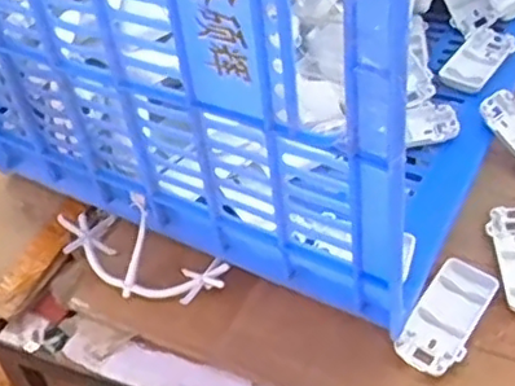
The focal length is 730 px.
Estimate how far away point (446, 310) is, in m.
0.56
